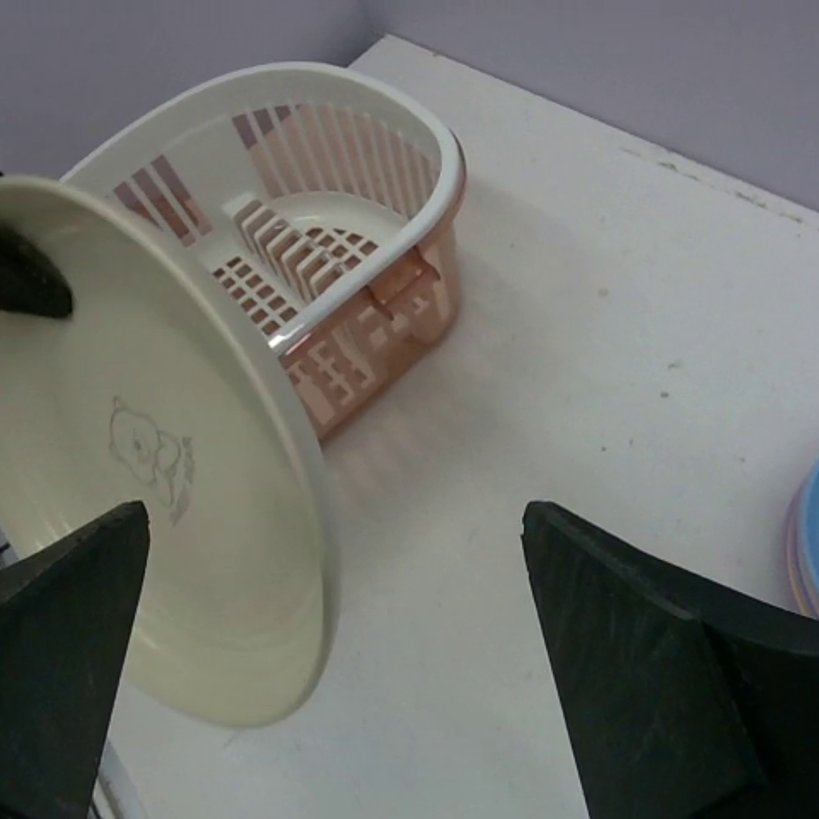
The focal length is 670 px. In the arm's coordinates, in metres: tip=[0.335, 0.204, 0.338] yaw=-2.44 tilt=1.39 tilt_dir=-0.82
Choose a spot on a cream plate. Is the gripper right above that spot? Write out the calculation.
Cream plate: at (113, 429)
Where the gripper would land: (491, 715)
Error right in the image ~ -0.104 m
Error up in the image ~ 0.072 m
Image right, in the arm's axes = (cos(yaw), sin(yaw)) = (cos(-2.44), sin(-2.44)) = (-0.764, -0.645)
Image up, in the arm's axes = (-sin(yaw), cos(yaw)) = (0.645, -0.764)
Move = error right * image right + error up * image up = -0.104 * (-0.764, -0.645) + 0.072 * (0.645, -0.764) = (0.126, 0.012) m
Goal = tip + move = (0.335, 0.204) + (0.126, 0.012) = (0.461, 0.216) m
Length of the move = sqrt(0.126**2 + 0.012**2) = 0.127 m
Lined up (within 0.02 m)? 0.127 >= 0.02, so no
